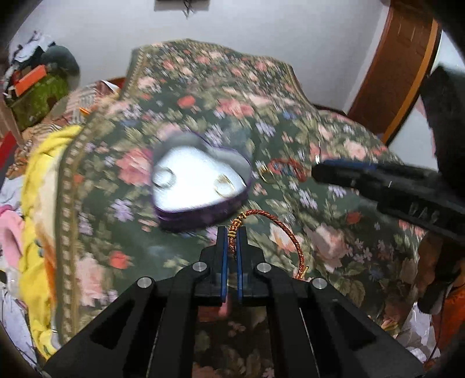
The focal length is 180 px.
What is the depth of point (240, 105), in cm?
27.1
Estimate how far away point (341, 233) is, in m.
0.18
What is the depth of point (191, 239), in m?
0.15
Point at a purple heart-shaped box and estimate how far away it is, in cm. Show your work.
Position in the image: (200, 183)
Edge pixels: (152, 183), (252, 178)
Size in the image = sqrt((252 - 152)^2 + (183 - 178)^2) = 100 px
Real size ≈ 9.5 cm
Depth = focal length * real size / size in the image = 180 * 9.5 / 100 = 17.1 cm
